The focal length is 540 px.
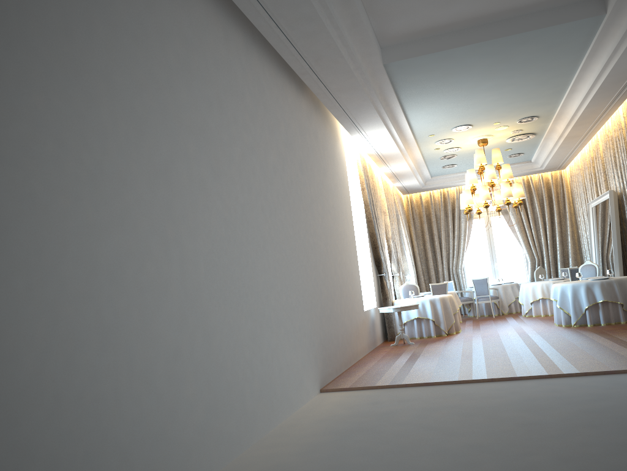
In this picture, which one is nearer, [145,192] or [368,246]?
[145,192]

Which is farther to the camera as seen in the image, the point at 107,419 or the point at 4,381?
the point at 107,419

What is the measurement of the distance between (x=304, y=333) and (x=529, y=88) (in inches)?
243

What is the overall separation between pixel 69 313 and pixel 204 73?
276 centimetres

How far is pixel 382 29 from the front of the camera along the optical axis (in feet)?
23.6

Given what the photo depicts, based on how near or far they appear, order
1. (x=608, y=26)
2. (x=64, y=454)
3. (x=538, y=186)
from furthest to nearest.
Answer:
(x=538, y=186)
(x=608, y=26)
(x=64, y=454)

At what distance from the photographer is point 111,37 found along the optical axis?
11.7ft

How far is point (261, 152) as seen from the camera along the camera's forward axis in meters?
6.02

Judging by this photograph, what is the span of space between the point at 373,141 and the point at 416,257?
296 inches

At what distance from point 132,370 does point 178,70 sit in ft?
7.95

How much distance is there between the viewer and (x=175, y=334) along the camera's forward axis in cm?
380

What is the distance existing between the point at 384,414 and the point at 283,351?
48.9 inches

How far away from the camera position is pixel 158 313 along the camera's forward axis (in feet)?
11.9

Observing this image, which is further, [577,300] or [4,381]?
[577,300]

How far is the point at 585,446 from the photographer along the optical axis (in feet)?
12.2

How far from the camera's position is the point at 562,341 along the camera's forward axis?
28.5 ft

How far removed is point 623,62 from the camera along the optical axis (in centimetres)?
803

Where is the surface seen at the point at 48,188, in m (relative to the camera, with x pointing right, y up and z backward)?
(-1.38, 0.24, -2.83)

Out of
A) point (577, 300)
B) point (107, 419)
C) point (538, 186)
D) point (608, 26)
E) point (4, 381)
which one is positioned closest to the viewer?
point (4, 381)

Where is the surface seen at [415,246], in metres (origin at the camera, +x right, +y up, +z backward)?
(3.31, -0.35, -17.64)

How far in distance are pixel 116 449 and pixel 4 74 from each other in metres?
2.06

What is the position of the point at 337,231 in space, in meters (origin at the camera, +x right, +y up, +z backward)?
(0.39, 0.07, -8.98)

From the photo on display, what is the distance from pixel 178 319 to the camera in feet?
12.7
